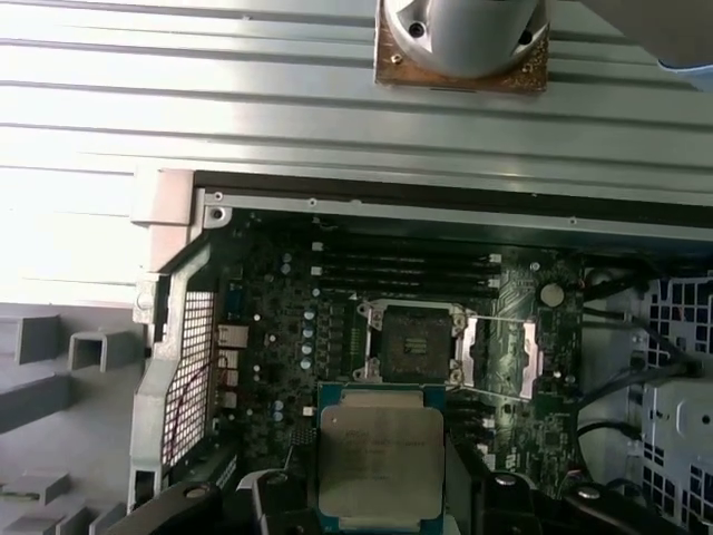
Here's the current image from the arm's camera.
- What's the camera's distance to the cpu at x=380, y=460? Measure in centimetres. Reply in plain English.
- The depth of the cpu at x=380, y=460 is 15.0 centimetres.
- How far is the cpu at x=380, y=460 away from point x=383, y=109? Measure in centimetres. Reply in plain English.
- A string stretched from the cpu at x=380, y=460 to point x=383, y=109 would measure 33.9 centimetres.
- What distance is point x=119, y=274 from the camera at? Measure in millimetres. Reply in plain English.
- The estimated depth of point x=119, y=274 from the camera is 401 millimetres.
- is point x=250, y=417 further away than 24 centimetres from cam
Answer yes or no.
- Yes
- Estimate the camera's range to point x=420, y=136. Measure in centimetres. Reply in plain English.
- The distance between the lens and point x=420, y=136 is 41.0 centimetres.
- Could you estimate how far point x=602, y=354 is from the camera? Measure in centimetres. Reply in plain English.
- Point x=602, y=354 appears at a camera distance of 39.3 centimetres.
